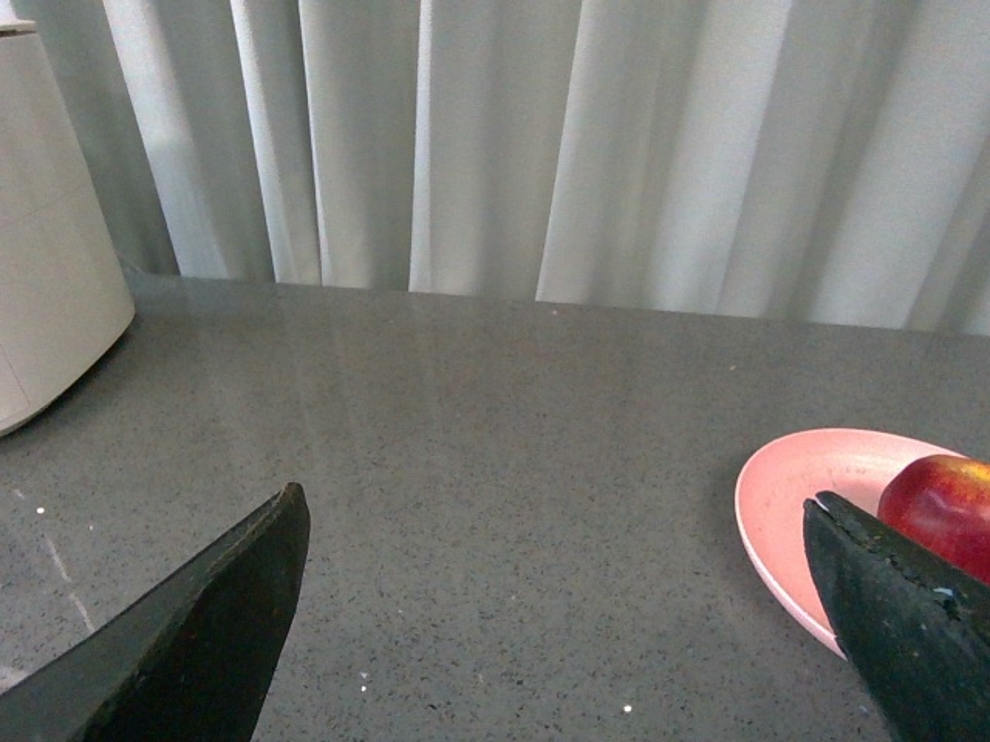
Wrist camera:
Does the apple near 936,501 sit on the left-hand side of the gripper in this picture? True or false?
False
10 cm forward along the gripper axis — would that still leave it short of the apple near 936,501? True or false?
True
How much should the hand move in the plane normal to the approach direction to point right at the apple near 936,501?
24.9 cm right / 17.0 cm down
